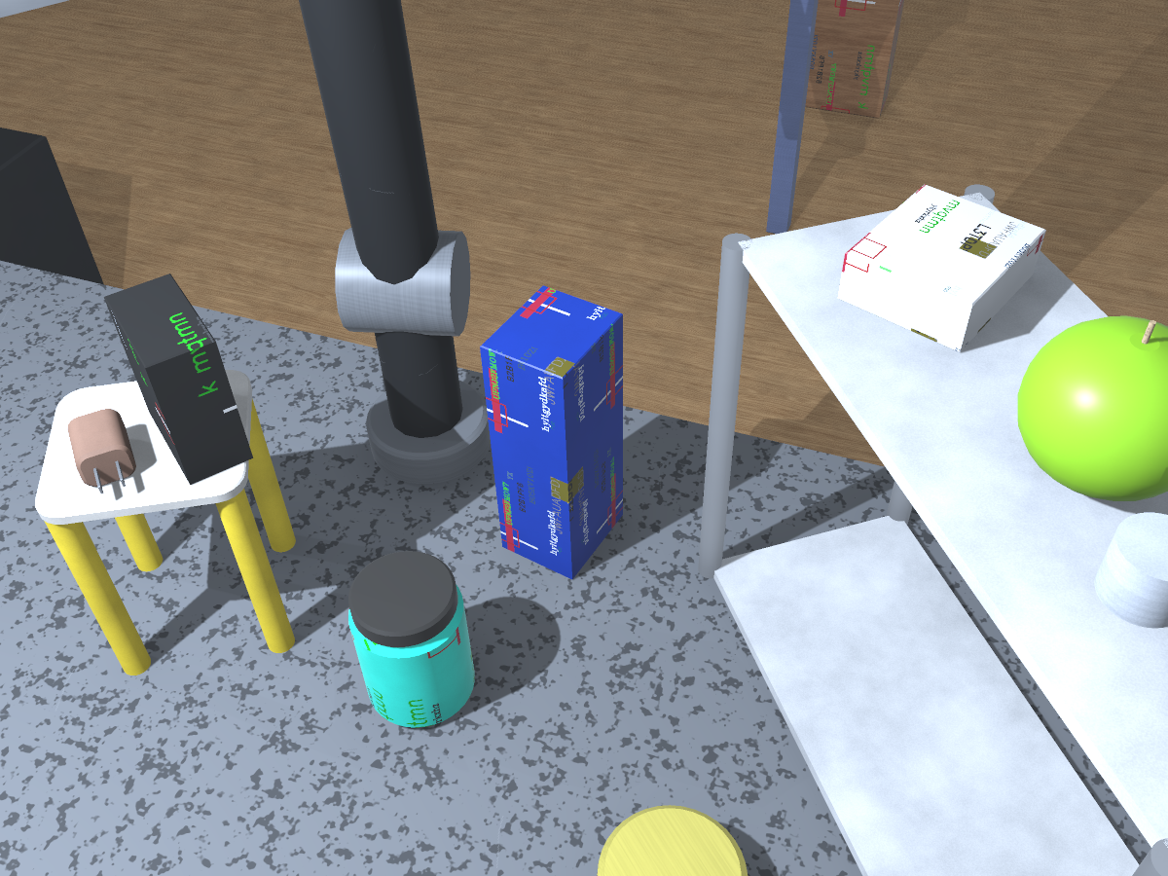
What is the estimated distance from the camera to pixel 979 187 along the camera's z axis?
67.6cm

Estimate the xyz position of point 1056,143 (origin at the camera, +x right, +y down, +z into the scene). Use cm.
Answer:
(103.6, -64.6, 251.5)

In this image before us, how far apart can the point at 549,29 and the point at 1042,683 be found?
2.80 metres

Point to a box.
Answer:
(940, 266)

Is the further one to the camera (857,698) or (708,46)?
(708,46)

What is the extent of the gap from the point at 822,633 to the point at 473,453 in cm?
30.5

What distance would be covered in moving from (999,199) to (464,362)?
1174mm

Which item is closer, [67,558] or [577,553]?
[67,558]

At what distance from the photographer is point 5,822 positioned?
71.4 cm

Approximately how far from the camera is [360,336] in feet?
6.87

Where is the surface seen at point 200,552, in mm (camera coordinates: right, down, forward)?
(-291, 87, 868)

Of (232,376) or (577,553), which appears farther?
(577,553)

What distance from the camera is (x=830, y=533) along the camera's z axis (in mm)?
856

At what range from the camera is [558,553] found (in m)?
0.83

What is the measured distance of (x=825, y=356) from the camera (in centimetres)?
57.0

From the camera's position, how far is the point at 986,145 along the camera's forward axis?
8.255 ft

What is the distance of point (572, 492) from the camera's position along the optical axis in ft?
2.56

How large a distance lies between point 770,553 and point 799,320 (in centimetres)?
29.3
